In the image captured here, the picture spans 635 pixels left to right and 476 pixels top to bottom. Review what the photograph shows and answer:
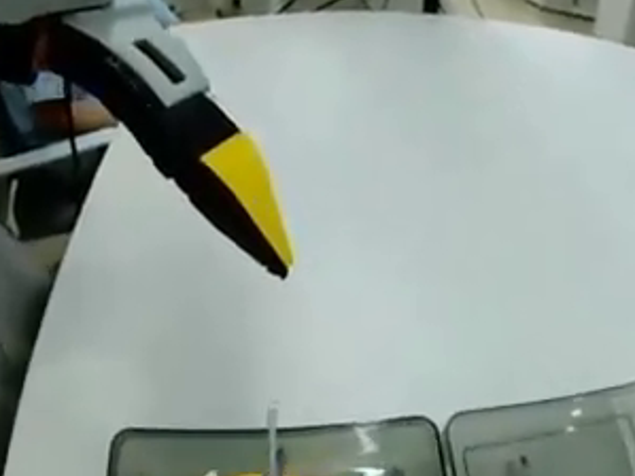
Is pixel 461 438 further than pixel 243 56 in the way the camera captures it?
No

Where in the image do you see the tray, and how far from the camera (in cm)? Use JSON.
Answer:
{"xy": [177, 470], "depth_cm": 14.1}

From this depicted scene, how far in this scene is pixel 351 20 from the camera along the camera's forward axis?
0.602m

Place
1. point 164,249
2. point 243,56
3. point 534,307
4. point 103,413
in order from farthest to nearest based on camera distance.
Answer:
point 243,56 → point 164,249 → point 534,307 → point 103,413

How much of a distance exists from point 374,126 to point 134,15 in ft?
0.829

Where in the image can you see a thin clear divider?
[272,445]

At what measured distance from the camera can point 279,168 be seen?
0.328 m

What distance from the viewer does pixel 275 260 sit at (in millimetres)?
149

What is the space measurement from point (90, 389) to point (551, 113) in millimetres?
466

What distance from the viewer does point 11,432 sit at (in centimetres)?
19.1

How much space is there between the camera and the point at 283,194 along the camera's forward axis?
0.306m

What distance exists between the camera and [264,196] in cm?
14.7

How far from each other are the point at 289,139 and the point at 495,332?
218 mm

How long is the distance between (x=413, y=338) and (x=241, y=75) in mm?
347

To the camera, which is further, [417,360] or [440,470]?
[417,360]

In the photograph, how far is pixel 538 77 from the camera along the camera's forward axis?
1.574 ft

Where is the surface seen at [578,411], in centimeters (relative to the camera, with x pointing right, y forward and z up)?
(11.4, 15.9, -7.0)

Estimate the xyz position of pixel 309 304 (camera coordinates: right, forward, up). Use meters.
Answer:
(-0.004, 0.238, -0.036)

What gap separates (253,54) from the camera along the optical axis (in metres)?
0.499
